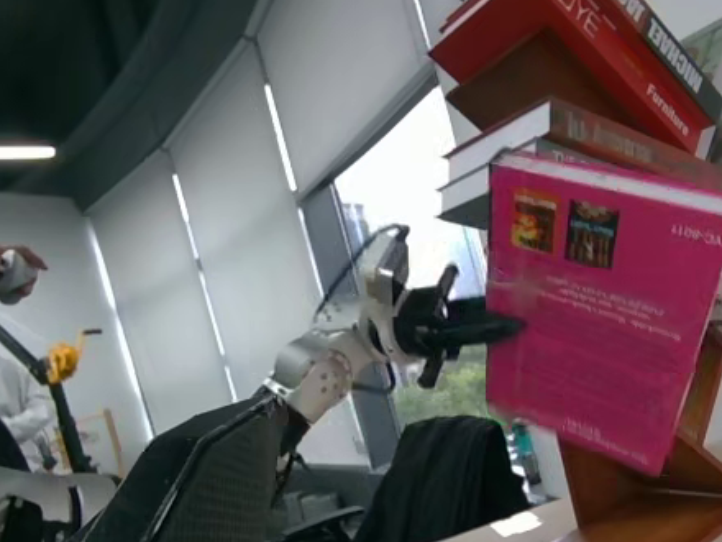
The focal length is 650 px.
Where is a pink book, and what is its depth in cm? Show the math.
Location: (607, 255)
Edges: (490, 288), (703, 336)
Span in the image = sqrt((703 - 490)**2 + (336 - 288)**2) = 218 px
Physical span ~ 16.2 cm
Depth = focal length * physical span / span in the image = 650 * 16.2 / 218 = 48.3 cm
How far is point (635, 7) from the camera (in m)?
0.53
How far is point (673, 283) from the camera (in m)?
0.42
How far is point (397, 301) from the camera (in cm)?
55.3
